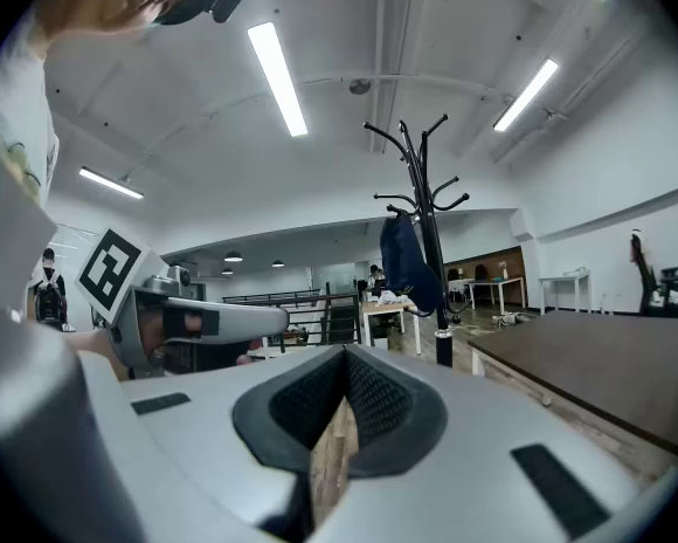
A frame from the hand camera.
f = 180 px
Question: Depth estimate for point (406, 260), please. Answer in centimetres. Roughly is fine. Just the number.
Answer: 45

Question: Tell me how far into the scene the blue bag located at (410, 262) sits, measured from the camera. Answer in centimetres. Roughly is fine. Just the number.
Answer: 44

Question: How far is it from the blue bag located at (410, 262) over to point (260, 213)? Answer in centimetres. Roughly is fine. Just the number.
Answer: 328

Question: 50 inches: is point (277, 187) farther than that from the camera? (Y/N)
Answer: Y

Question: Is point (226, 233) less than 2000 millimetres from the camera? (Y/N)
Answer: N

